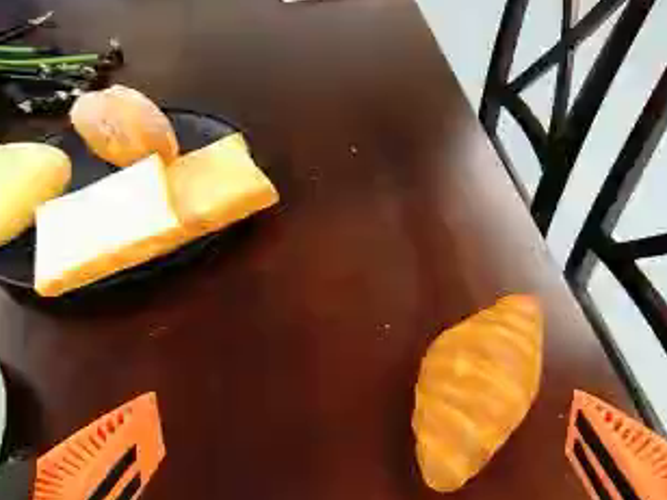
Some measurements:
Q: Where the black plate at pixel column 9, row 260 is the reference, is the croissant right or left of it in the photo? Format: JSON
A: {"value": "right"}
Q: Suppose the fingers open to 0.1 m. Is the croissant too wide to slip between them? Format: JSON
A: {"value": false}
Q: which way does the black plate at pixel column 9, row 260 move in the image to get to the croissant, up or down? Format: JSON
A: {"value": "down"}
